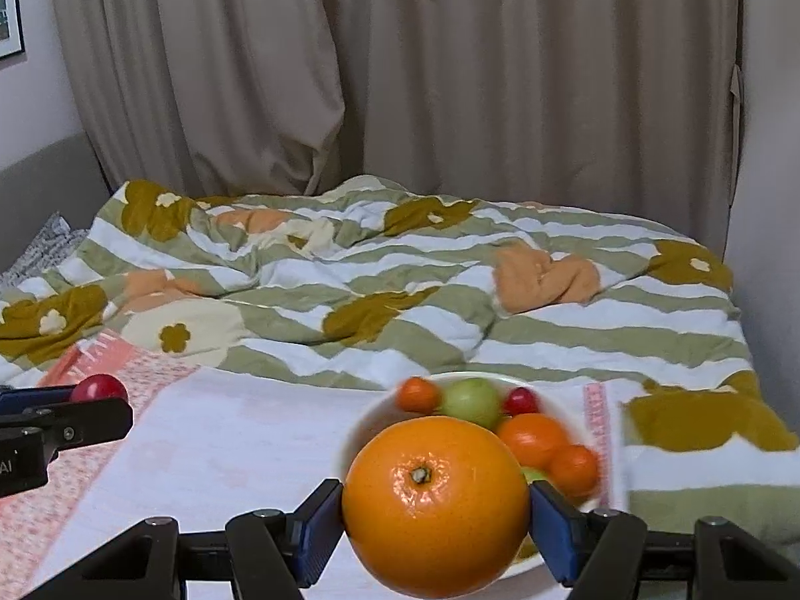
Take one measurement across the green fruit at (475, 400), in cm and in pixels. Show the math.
Physical size: about 4.9 cm
Edge pixels: (443, 390), (501, 409)
Apparent size = sqrt((501 - 443)^2 + (409 - 390)^2) = 61 px
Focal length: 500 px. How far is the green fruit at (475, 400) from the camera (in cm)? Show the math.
Depth = focal length * physical size / apparent size = 500 * 4.9 / 61 = 40.2 cm
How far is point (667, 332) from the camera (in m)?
0.80
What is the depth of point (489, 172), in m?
1.41
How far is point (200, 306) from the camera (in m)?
0.90
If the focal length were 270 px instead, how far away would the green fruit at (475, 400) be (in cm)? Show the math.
Depth = focal length * physical size / apparent size = 270 * 4.9 / 61 = 21.7 cm
